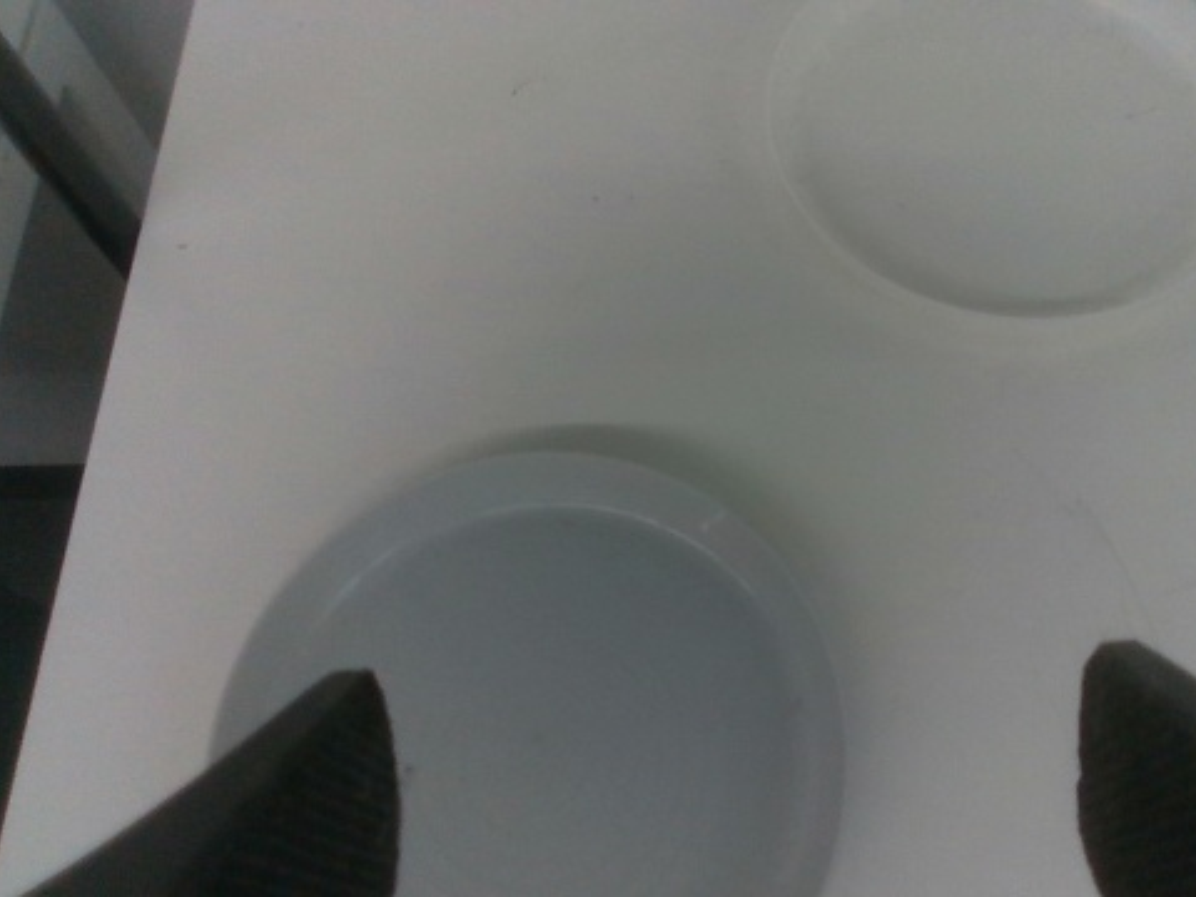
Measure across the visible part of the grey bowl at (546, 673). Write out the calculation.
True size ≈ 18.7 cm
Edges: (232, 673), (833, 673)
Size in the image = 833 − 232 = 601 px
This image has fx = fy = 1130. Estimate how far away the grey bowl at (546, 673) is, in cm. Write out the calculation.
Depth = focal length × true size ÷ size in the image = 1130 × 18.7 ÷ 601 = 35.2 cm
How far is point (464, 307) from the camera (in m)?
0.417
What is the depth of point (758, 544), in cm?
36.7
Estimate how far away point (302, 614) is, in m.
0.361
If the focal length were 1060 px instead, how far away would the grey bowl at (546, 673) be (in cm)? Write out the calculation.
Depth = focal length × true size ÷ size in the image = 1060 × 18.7 ÷ 601 = 33.0 cm
